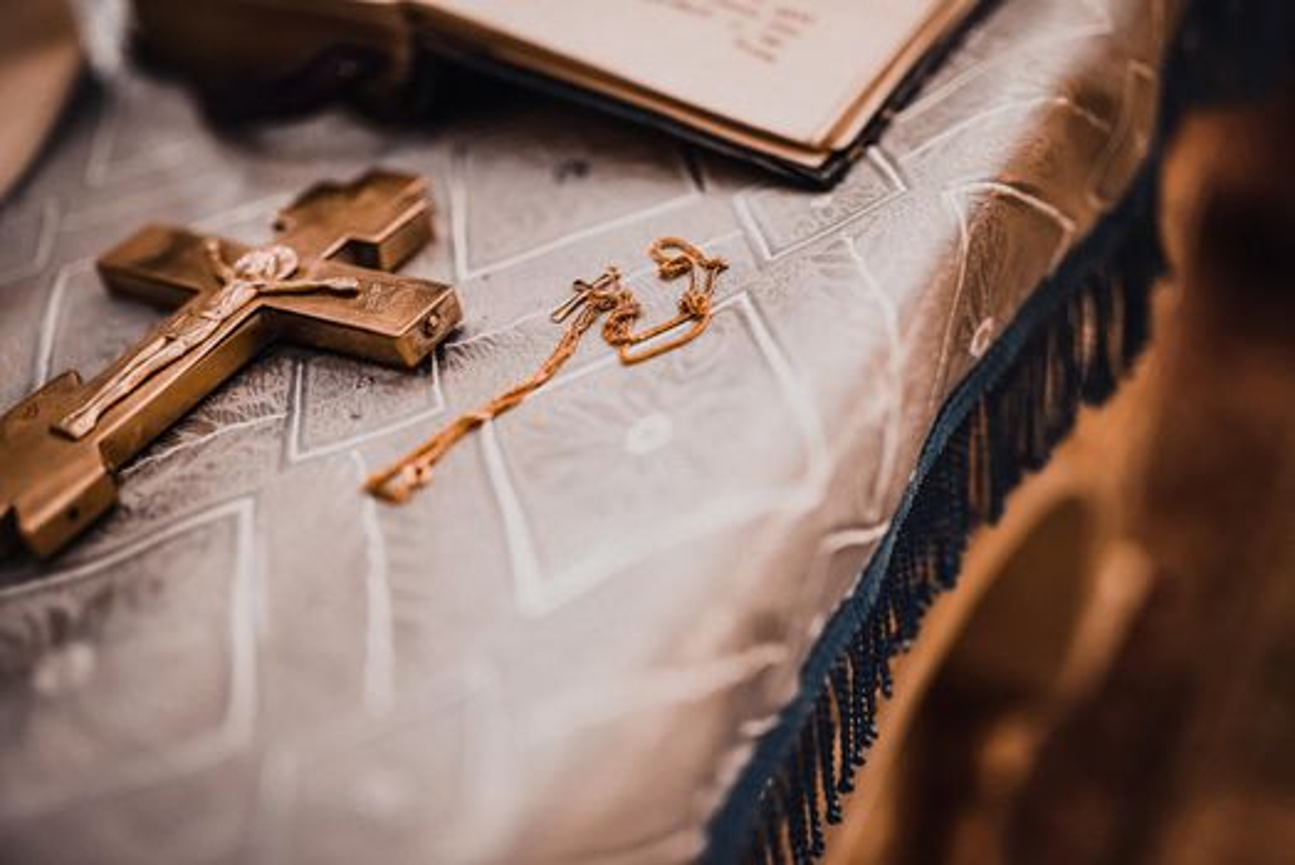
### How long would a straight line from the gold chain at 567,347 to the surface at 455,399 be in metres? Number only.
0.037

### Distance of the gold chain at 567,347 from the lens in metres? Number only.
0.563

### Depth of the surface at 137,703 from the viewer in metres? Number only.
0.482

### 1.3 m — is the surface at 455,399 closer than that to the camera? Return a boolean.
True

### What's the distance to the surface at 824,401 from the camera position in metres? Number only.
0.518

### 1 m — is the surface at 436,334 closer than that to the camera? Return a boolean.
True

